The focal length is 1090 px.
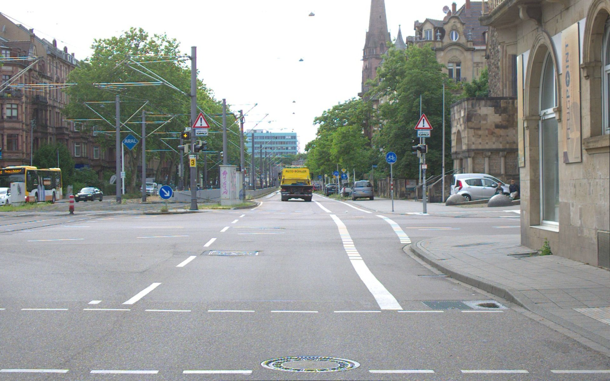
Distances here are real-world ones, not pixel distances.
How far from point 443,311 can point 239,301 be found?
258 cm

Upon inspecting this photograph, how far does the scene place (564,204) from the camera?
21.0 metres

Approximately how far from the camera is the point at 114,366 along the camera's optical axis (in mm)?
8621

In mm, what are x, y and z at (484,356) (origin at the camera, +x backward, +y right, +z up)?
(-9194, 1530, -1421)

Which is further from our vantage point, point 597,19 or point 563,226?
point 563,226

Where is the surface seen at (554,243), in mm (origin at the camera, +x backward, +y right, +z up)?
(-19579, 4528, -1027)

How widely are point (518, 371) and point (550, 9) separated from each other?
12.5 metres

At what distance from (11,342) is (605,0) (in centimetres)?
1043

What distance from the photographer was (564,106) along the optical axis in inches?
778

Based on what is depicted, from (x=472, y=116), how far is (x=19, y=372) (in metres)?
67.1

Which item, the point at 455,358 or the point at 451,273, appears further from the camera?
the point at 451,273

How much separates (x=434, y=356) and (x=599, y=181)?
27.9 feet

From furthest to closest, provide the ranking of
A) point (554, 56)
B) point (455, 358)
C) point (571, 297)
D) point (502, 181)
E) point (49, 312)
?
point (502, 181) → point (554, 56) → point (571, 297) → point (49, 312) → point (455, 358)

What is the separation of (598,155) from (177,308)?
24.4 feet

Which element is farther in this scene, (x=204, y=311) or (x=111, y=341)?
(x=204, y=311)

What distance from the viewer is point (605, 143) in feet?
52.6

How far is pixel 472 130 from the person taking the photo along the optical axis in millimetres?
73897

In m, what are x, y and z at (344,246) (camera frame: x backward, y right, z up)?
(-25.00, 0.95, -1.36)

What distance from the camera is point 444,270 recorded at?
19491mm

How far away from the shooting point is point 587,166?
688 inches

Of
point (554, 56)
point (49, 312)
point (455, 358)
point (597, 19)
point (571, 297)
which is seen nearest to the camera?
point (455, 358)

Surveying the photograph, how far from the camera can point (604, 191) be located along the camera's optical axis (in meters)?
16.5

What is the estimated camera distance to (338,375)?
817cm
